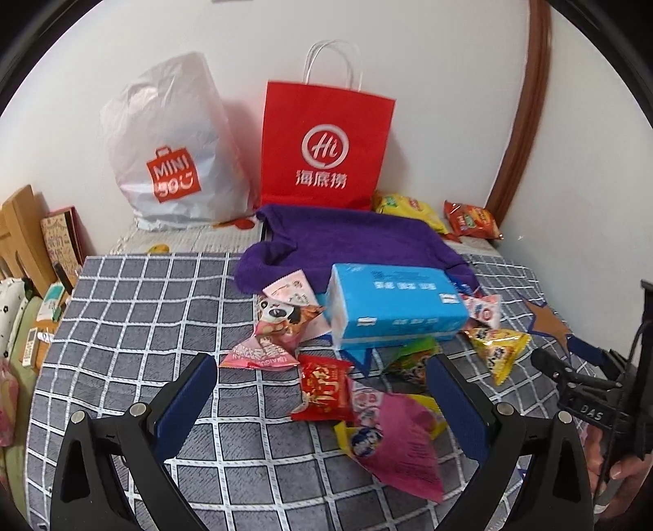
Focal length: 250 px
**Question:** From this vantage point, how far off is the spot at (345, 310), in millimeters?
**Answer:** Depth: 237 mm.

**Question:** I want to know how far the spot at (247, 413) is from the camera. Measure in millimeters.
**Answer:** It's about 189 mm away.

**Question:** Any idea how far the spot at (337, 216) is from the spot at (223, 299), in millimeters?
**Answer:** 279 mm

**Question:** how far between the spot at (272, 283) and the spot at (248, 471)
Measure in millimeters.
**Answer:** They're about 196 mm apart.

